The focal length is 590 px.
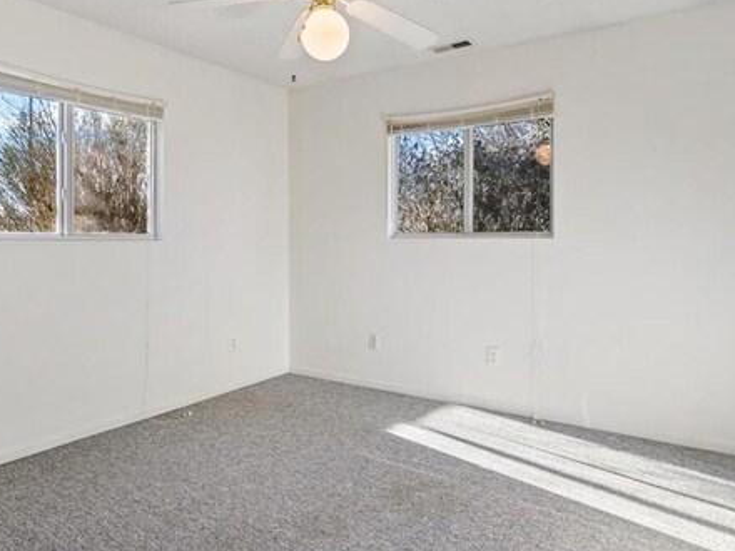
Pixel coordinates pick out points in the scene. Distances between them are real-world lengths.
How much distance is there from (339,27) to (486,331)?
242cm

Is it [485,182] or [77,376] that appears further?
[485,182]

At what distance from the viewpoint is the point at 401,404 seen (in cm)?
409

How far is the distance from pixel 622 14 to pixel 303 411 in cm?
301

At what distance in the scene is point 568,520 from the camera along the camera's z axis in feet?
8.12

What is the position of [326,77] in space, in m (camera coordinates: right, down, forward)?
(-0.32, -1.53, 4.48)

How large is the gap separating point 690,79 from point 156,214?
3207mm

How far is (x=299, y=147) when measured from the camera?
15.7ft

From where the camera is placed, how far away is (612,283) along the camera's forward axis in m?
3.57

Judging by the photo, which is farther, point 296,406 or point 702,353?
point 296,406

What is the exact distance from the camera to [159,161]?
3.70 meters

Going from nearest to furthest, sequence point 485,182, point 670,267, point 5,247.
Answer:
point 5,247, point 670,267, point 485,182

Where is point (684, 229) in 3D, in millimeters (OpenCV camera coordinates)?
(1711, -254, 3338)

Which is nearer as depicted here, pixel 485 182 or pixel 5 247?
pixel 5 247

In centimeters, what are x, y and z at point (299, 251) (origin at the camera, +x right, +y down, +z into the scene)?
(-57, -20, 483)

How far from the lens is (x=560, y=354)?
12.3 feet

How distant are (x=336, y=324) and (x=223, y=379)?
0.99m

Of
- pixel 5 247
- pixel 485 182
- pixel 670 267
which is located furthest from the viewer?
pixel 485 182

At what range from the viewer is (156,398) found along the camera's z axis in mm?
3749

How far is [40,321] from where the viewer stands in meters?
3.05

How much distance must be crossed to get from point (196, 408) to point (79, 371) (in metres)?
0.87

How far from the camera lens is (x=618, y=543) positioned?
231 centimetres

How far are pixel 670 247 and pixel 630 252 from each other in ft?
0.67
